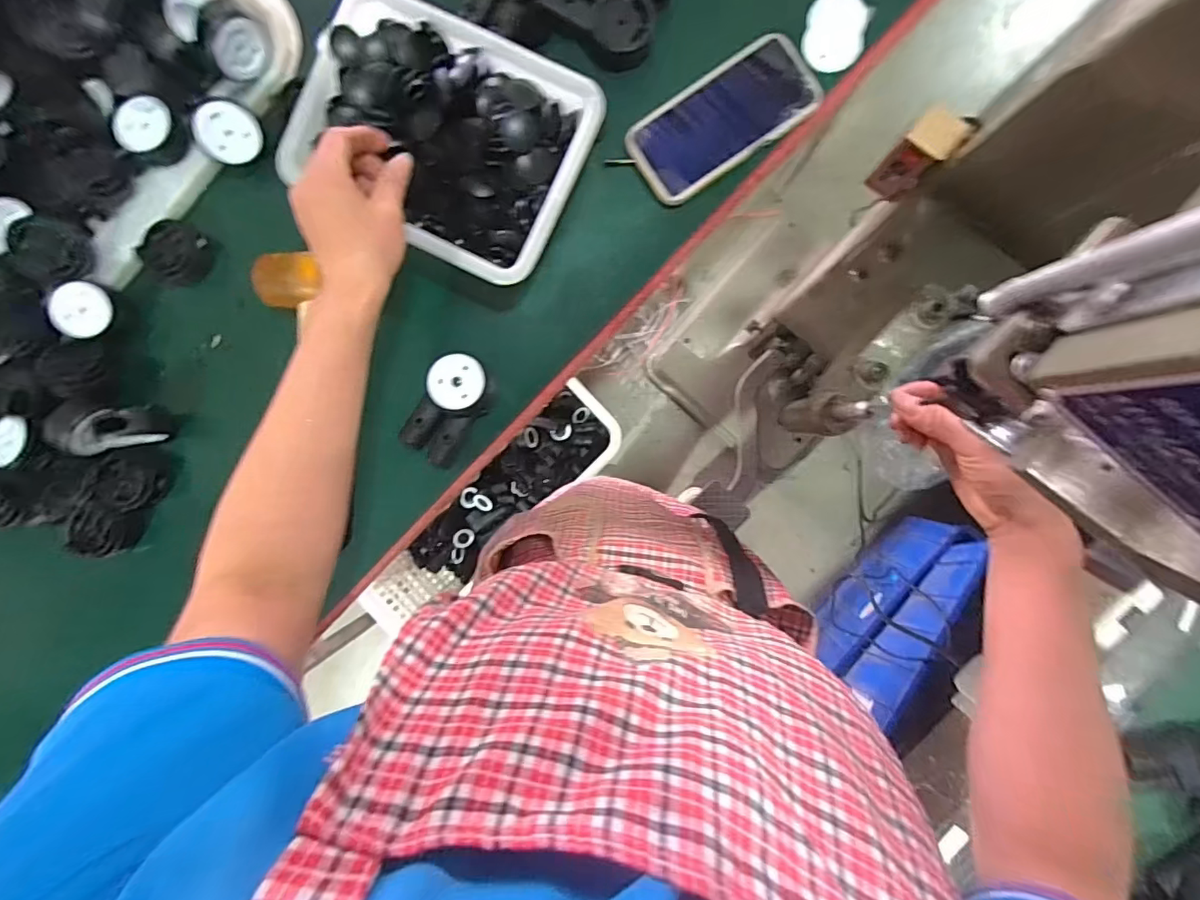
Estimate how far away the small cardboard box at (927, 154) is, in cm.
59.6
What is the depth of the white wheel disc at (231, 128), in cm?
48.8
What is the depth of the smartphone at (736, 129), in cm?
47.5
